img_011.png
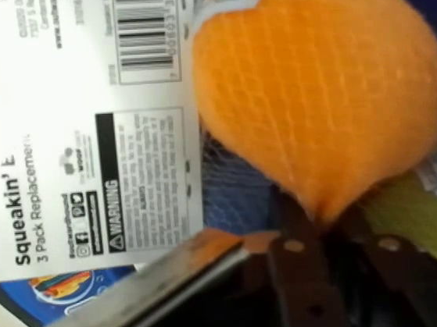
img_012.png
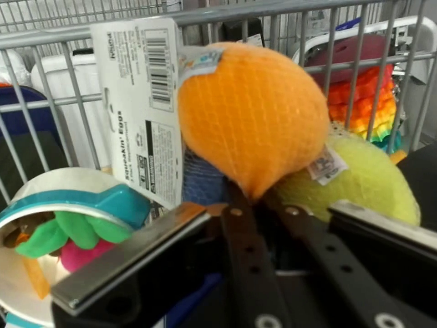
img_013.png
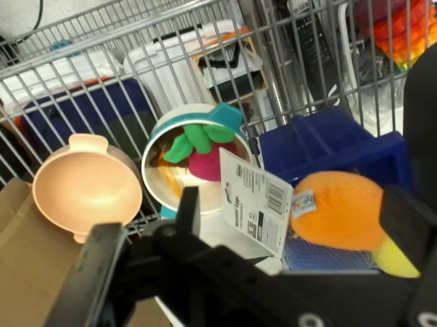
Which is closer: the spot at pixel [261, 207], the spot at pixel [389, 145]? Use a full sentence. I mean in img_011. Of the spot at pixel [261, 207] and the spot at pixel [389, 145], the one in front from the camera's view is the spot at pixel [389, 145].
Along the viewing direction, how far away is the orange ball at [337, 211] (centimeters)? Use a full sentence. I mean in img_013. The photo places the orange ball at [337, 211] at a depth of 24.8 cm.
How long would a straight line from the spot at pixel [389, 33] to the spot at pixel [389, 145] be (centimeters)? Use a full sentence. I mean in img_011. A straight line from the spot at pixel [389, 33] to the spot at pixel [389, 145] would be 2.7 cm long.
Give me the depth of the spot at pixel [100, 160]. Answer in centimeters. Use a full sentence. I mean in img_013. The spot at pixel [100, 160] is at a depth of 39.8 cm.
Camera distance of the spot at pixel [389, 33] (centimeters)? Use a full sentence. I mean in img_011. The z-distance from the camera to the spot at pixel [389, 33] is 14.1 cm.
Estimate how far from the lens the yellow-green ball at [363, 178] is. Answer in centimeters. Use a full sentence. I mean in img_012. From where the picture was taken, the yellow-green ball at [363, 178] is about 15.7 cm away.
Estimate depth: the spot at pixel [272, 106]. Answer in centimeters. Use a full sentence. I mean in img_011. The spot at pixel [272, 106] lies at roughly 14.4 cm from the camera.
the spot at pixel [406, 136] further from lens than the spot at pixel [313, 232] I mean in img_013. yes
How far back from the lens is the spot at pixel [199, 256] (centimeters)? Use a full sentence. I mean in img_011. From where the picture was taken, the spot at pixel [199, 256] is about 12.0 cm away.
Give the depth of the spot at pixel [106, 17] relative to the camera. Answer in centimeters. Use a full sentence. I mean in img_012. Relative to the camera, the spot at pixel [106, 17] sits at a depth of 81.8 cm.
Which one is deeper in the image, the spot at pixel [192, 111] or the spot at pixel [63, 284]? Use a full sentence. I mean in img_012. Seen from the camera, of the spot at pixel [63, 284] and the spot at pixel [192, 111] the further one is the spot at pixel [192, 111].
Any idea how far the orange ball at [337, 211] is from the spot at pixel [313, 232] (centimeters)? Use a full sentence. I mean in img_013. Between the orange ball at [337, 211] and the spot at pixel [313, 232], the distance is 2.7 cm.
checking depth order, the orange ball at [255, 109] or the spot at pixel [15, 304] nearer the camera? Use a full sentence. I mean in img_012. The nearer to the camera, of the orange ball at [255, 109] and the spot at pixel [15, 304], is the orange ball at [255, 109].
